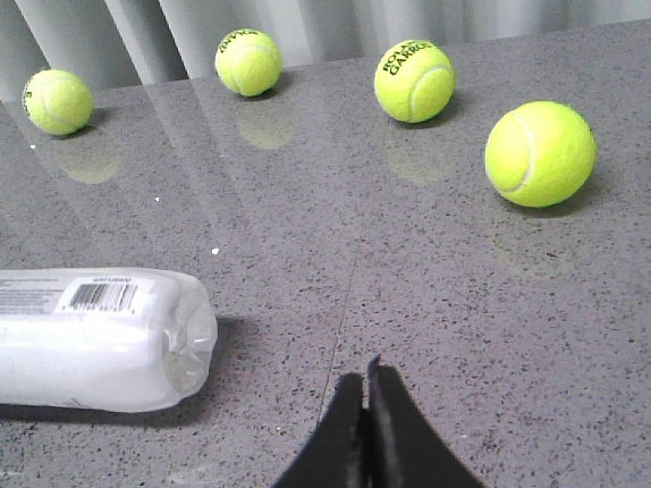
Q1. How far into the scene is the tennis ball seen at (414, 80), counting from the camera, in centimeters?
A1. About 45 centimeters.

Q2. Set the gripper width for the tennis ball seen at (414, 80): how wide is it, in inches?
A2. About 3 inches.

